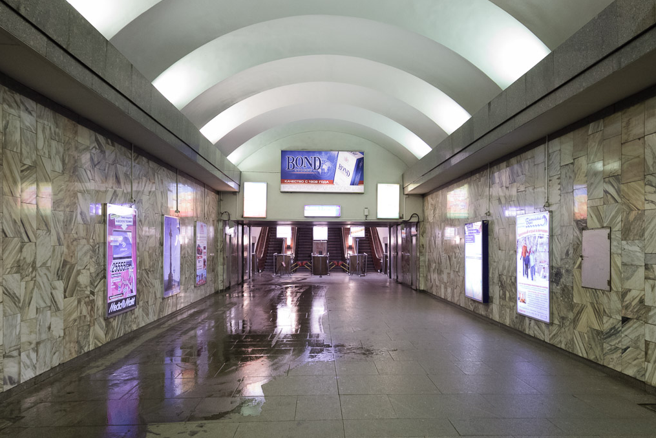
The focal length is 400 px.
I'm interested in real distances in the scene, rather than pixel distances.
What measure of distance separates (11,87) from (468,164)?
8013mm

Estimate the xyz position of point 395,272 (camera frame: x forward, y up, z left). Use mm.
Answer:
(17619, -2344, -2938)

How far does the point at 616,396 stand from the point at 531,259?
2.82 metres

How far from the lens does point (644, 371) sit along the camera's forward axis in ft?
14.3

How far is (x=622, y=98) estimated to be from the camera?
479 cm

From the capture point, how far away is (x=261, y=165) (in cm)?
1436

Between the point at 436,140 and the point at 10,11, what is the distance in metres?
9.61

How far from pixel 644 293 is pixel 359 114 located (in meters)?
10.0

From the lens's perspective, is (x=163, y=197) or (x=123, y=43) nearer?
(x=123, y=43)

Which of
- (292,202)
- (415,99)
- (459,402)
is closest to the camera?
(459,402)

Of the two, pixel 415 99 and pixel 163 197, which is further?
pixel 415 99

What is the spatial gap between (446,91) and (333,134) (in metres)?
6.67

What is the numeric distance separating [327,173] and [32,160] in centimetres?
1042

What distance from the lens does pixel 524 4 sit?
5.55 meters

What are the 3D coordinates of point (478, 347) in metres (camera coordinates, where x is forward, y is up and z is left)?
(6.20, -1.97, -2.31)

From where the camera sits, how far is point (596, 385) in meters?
4.52

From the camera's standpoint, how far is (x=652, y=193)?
4341mm

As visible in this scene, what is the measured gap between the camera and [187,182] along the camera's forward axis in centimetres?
1028

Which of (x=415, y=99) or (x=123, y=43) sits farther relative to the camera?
(x=415, y=99)

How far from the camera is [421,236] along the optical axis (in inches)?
552

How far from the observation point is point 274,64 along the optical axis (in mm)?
9456

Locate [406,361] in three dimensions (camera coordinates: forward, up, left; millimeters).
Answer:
(5405, -1913, -1047)

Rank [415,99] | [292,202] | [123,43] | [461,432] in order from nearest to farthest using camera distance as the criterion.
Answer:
[461,432] → [123,43] → [415,99] → [292,202]
